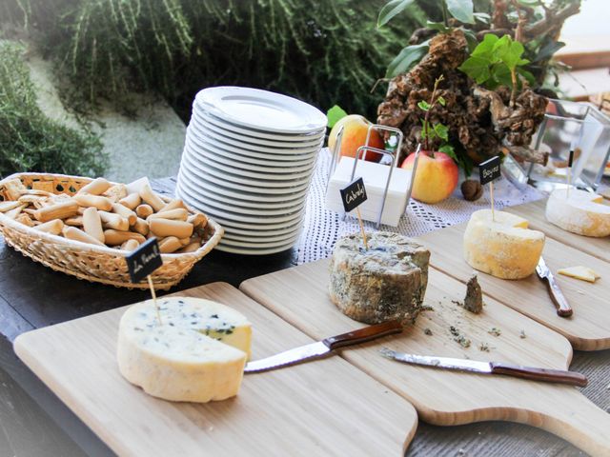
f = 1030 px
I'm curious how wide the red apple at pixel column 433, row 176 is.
8.0 cm
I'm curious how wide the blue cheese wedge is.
12.8 cm
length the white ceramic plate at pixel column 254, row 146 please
15.7 cm
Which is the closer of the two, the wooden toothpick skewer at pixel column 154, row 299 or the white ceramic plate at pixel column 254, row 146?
the wooden toothpick skewer
